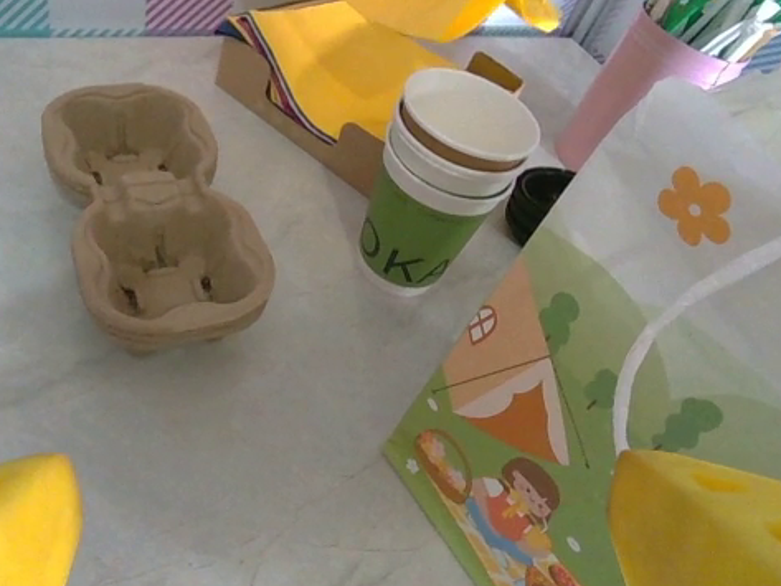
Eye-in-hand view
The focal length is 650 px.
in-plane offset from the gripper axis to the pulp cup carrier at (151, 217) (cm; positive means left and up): 11.2, -8.5
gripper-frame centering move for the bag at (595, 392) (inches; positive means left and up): -3.9, -3.4
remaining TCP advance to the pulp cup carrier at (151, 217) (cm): 29.1
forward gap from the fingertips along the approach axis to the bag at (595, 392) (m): 0.128
